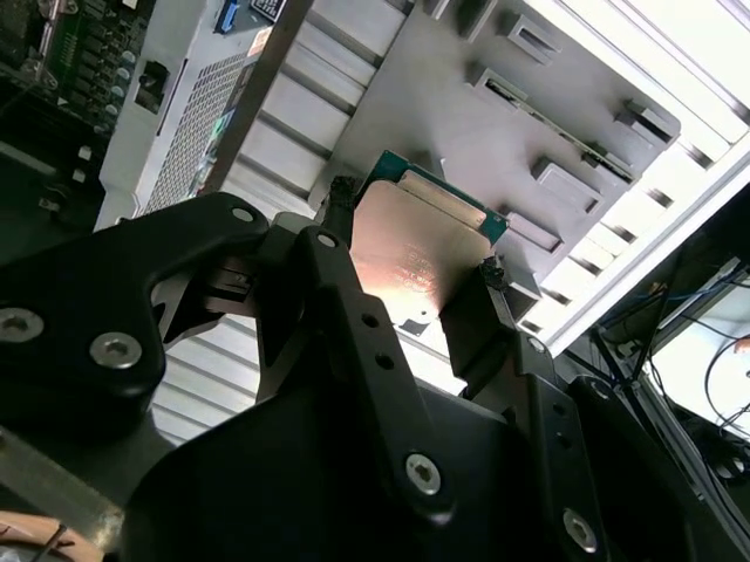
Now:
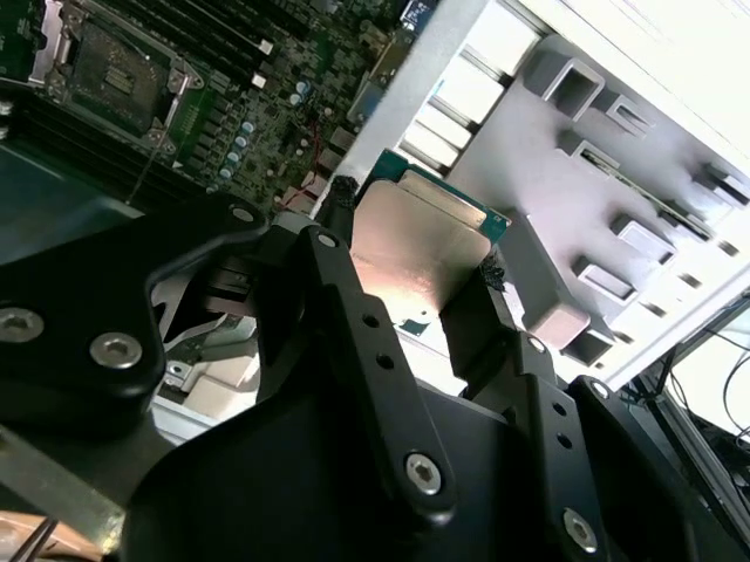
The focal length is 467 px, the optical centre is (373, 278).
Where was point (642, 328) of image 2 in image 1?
[577, 287]
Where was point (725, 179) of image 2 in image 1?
[644, 114]
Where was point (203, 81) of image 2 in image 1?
[77, 5]
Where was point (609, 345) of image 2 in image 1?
[535, 301]
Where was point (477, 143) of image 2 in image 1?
[381, 78]
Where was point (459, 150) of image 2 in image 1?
[364, 87]
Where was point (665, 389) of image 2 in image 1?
[642, 375]
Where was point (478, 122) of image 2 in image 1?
[381, 55]
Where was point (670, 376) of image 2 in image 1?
[650, 364]
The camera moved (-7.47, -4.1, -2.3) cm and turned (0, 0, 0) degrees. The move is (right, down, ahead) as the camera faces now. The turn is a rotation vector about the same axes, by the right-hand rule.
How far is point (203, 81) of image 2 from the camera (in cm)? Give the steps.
Match in image 1: (77, 5)
Lens distortion: small
With the camera's turn undone = (77, 5) rotated by (0, 0, 0) degrees = (77, 5)
Parallax in x = 77 - 203 = -126 px
Pixels from centre = 77 - 373 = -296 px
Depth = (focal length × move right - pixels from centre × move ahead) / parallax = (467 × (-7.47) - (-296) × (-2.3)) / (-126) = (-3488.49 - 680.8) / (-126) = -4169.29 / (-126) = 33.1 cm
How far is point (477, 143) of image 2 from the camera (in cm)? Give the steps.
Match in image 1: (381, 78)
Lens distortion: small
With the camera's turn undone = (381, 78) rotated by (0, 0, 0) degrees = (381, 78)
Parallax in x = 381 - 477 = -96 px
Pixels from centre = 381 - 373 = 8 px
Depth = (focal length × move right - pixels from centre × move ahead) / parallax = (467 × (-7.47) - 8 × (-2.3)) / (-96) = (-3488.49 - (-18.4)) / (-96) = -3470.09 / (-96) = 36.1 cm
